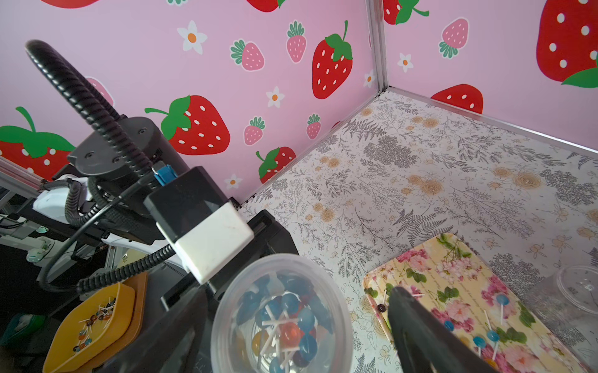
I need to move sideways to line up with the flowered tray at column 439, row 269, and the move is 28.2 centimetres right.
The fingertips would draw level with the flowered tray after a forward move of 23.7 centimetres.
